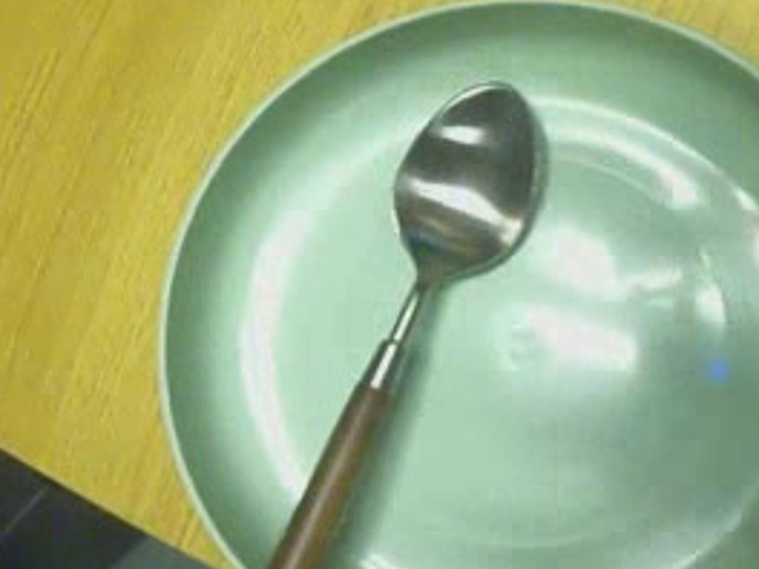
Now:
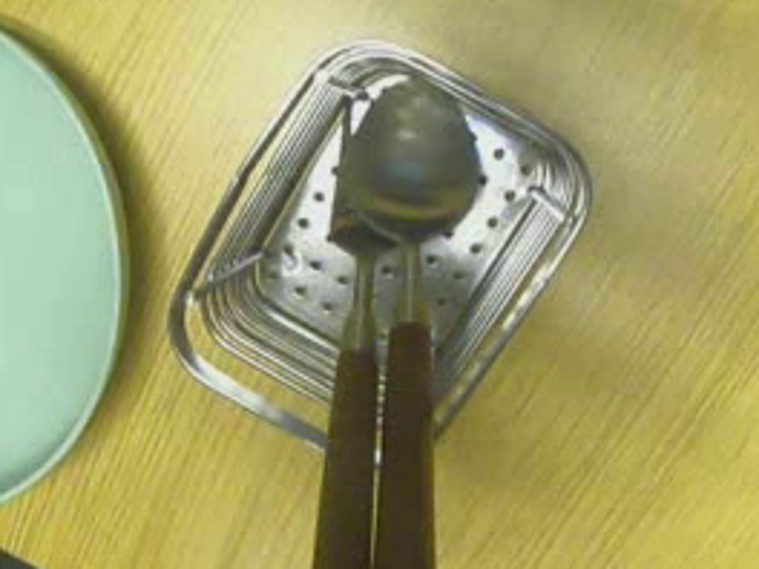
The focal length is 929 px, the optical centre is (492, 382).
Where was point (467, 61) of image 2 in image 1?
out of view
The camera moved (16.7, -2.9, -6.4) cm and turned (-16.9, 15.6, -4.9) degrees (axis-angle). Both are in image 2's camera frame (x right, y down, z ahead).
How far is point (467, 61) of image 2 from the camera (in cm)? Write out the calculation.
In image 1: out of view, so can't triangulate
Estimated depth ≈ 29.3 cm
